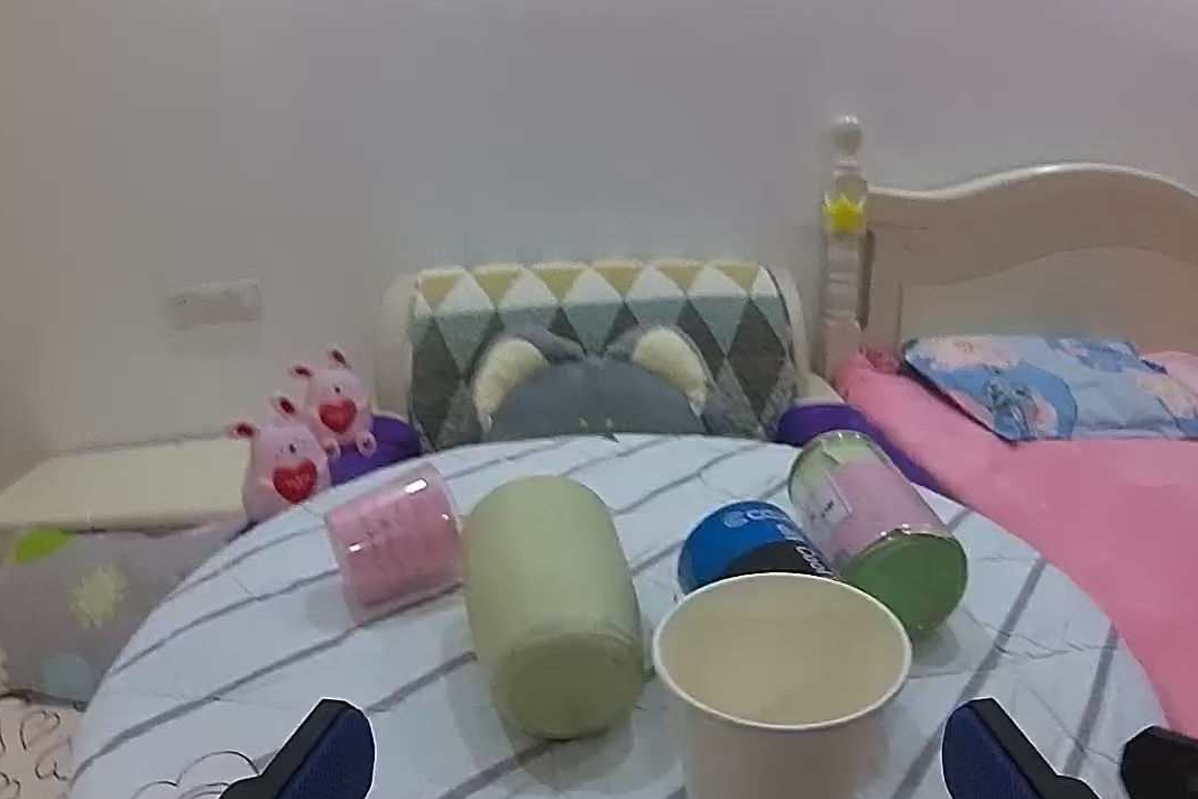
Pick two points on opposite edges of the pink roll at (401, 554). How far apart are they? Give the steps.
Physical size: about 6.5 cm
Endpoints: (379, 485), (417, 600)
Size in pixels = sqrt((417 - 379)^2 + (600 - 485)^2) = 121 px
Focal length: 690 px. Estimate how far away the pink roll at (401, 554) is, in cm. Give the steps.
Distance from the camera = focal length * physical size / size in pixels = 690 * 6.5 / 121 = 37.1 cm
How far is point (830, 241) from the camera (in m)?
1.236
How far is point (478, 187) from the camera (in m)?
1.171
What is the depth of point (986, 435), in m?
1.007
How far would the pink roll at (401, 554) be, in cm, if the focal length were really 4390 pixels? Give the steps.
Distance from the camera = focal length * physical size / size in pixels = 4390 * 6.5 / 121 = 235.8 cm
